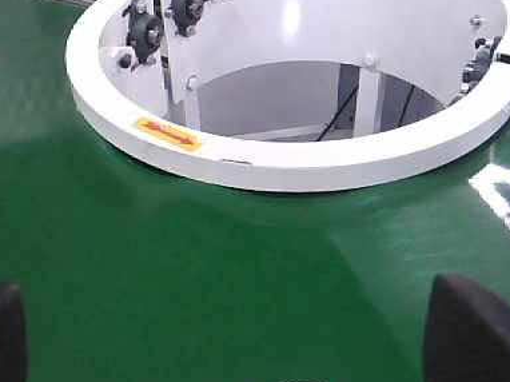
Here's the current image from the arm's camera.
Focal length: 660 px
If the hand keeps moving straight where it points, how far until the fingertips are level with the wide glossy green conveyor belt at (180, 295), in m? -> ~0.369 m
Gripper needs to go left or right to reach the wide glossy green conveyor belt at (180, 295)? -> left
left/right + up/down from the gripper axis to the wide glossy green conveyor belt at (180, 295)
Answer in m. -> left: 0.033 m, then down: 0.239 m
